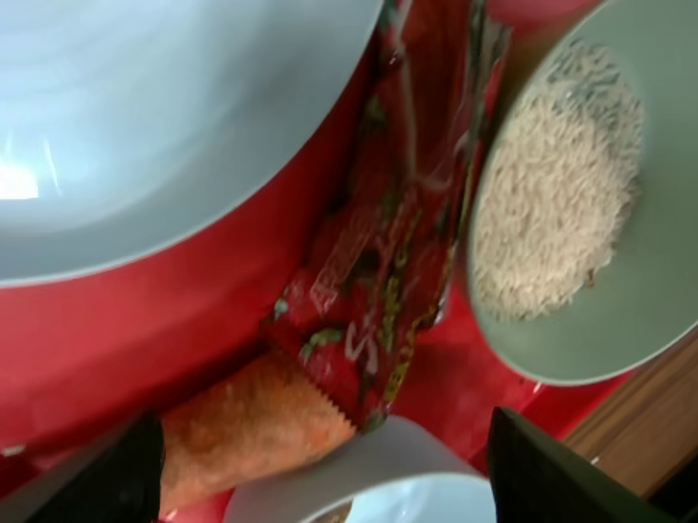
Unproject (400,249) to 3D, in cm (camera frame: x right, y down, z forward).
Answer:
(1.3, -0.3, 11.8)

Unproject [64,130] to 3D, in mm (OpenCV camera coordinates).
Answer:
(-71, -33, 114)

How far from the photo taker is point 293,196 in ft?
0.480

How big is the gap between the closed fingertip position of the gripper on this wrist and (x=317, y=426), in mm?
48

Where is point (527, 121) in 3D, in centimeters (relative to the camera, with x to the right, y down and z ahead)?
(5.7, -4.5, 15.3)

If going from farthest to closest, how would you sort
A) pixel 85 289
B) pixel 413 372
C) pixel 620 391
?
pixel 620 391 → pixel 413 372 → pixel 85 289

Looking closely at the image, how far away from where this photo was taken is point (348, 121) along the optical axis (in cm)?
14.3

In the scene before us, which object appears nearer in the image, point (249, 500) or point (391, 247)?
point (391, 247)

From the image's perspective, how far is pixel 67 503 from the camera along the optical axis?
6.0 cm

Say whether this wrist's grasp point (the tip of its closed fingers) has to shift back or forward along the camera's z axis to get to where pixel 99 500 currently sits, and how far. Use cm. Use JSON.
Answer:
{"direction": "back", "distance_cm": 2.6}

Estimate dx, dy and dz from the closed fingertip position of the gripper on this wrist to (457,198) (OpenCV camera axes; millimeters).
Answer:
(29, -48, 13)

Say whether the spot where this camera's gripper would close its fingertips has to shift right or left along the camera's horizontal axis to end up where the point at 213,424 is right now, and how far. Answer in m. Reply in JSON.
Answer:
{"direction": "left", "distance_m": 0.035}

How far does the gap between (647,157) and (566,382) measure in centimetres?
9.1

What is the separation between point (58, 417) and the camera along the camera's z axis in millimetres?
147

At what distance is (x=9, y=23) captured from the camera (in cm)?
10.3

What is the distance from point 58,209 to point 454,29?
109 millimetres

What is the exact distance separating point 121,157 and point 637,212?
0.595 ft

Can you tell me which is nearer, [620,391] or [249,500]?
[249,500]

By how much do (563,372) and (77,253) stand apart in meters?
0.151

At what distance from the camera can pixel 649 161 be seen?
0.179 meters

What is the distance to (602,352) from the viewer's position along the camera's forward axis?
0.169m

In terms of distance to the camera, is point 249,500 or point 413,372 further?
point 413,372

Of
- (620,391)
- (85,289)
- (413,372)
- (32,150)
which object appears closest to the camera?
(32,150)

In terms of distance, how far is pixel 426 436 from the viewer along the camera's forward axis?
0.588ft

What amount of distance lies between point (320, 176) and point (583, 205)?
0.095 meters

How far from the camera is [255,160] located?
124mm

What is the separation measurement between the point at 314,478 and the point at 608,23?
0.167m
